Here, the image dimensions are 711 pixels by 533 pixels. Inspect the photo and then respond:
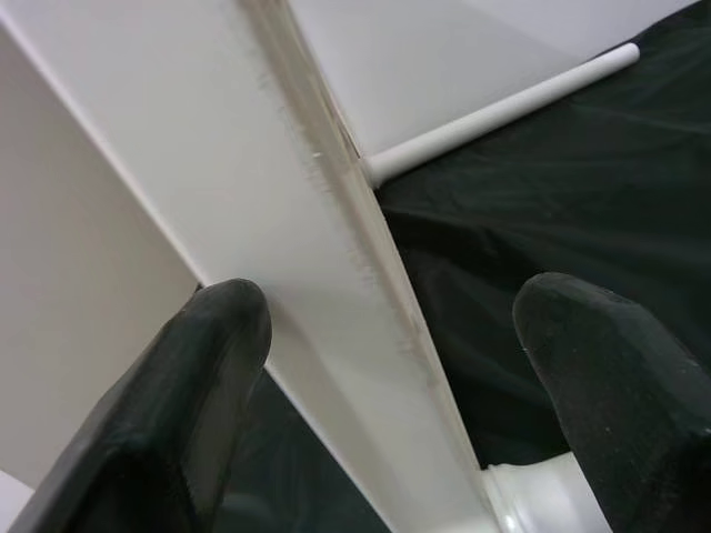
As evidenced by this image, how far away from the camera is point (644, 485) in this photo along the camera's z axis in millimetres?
63

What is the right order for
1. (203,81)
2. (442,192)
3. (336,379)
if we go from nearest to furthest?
(203,81)
(336,379)
(442,192)

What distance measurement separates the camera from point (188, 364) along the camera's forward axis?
6.4cm

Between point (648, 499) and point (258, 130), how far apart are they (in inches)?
3.31

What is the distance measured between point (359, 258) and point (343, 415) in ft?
0.180

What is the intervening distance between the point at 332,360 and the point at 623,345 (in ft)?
0.220

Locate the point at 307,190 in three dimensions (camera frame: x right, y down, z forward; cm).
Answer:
(-1.0, -1.5, 8.8)

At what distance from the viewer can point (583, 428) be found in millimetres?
78

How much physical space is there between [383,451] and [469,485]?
0.149 ft

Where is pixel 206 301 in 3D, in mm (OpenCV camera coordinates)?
(-27, 6, 80)

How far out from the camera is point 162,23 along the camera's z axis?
0.237 feet

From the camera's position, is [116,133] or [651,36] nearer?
[116,133]

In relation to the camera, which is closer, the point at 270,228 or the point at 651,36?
the point at 270,228

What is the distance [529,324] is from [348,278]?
40 mm

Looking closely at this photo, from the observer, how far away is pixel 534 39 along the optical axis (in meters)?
0.581

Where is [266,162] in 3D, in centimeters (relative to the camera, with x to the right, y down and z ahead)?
(-1.8, -2.0, 8.6)

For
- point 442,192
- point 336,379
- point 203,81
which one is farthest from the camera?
point 442,192

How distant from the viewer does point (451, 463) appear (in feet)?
0.501

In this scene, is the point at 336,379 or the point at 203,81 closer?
the point at 203,81

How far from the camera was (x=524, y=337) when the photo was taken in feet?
0.331

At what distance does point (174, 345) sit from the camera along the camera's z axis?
0.220 feet

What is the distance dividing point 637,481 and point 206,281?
3.39 inches

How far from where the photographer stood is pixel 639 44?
0.592 meters
